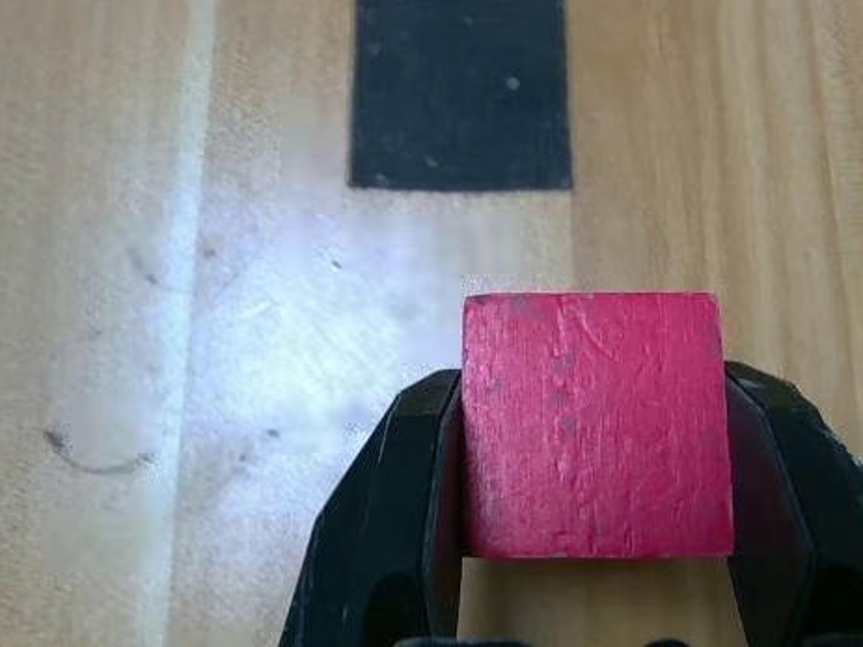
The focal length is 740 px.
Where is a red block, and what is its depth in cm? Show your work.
Pixel: (591, 392)
Edges: (595, 295), (599, 556)
Apparent size = sqrt((599 - 595)^2 + (556 - 295)^2) = 261 px
Actual size: about 3.9 cm
Depth = focal length * actual size / apparent size = 740 * 3.9 / 261 = 11.1 cm
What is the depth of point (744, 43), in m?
0.17
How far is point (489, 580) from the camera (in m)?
0.14
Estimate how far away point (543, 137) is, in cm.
16.3
